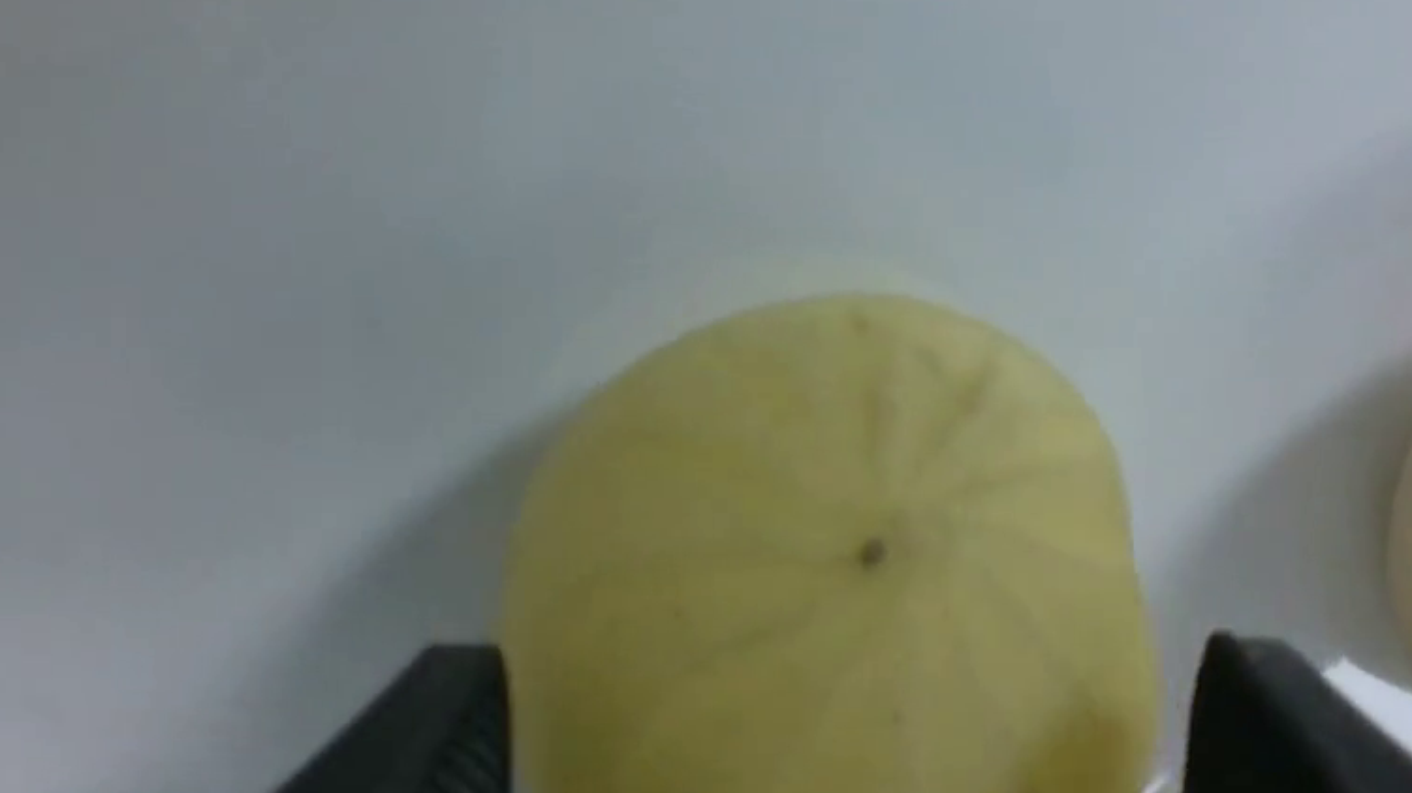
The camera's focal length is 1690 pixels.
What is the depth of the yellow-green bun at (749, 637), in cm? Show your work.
True span: about 4.8 cm
Edges: (495, 637), (1151, 637)
Span in pixels = 1151 - 495 = 656 px
Distance = focal length * true span / span in pixels = 1690 * 4.8 / 656 = 12.4 cm
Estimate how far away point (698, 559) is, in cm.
11.5
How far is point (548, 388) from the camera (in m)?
0.15
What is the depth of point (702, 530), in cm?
11.6
